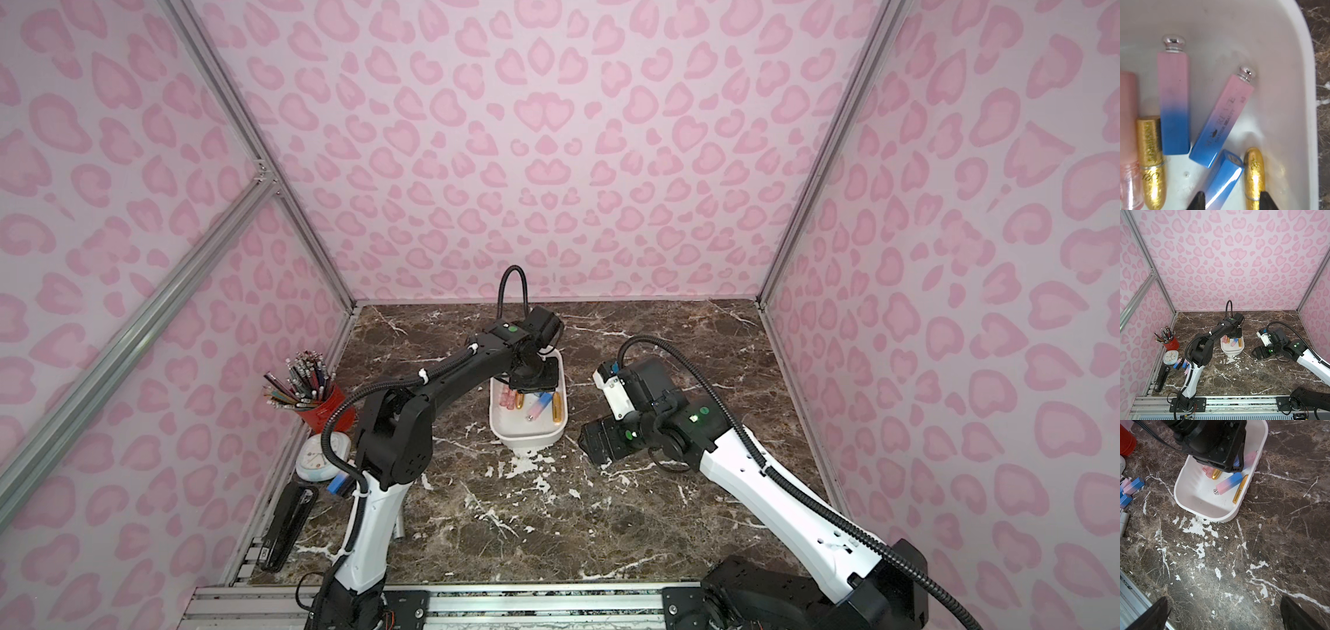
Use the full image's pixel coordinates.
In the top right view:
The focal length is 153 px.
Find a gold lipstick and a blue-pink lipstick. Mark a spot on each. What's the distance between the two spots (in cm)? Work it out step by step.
Gold lipstick: at (1255, 189), depth ≈ 13.1 cm
Blue-pink lipstick: at (1224, 182), depth ≈ 12.4 cm
Difference across the image ≈ 2.7 cm
Depth difference = 13.1 - 12.4 = 0.7 cm
Distance = sqrt(difference across the image^2 + depth difference^2) = sqrt(2.7^2 + 0.7^2) = 2.8 cm
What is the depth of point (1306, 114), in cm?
7.4
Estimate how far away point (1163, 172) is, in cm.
12.1
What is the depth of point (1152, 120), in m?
0.111
